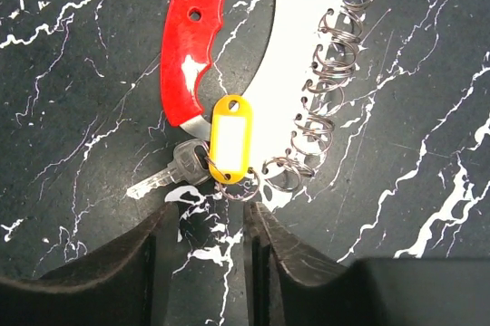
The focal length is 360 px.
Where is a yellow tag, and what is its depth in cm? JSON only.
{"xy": [230, 139], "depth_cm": 19.1}
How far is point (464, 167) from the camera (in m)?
0.218
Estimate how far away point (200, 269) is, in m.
0.212
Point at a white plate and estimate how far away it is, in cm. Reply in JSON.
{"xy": [301, 18], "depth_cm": 19.5}
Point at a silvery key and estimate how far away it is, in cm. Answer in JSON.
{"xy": [165, 177], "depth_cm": 20.2}
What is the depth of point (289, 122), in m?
0.204
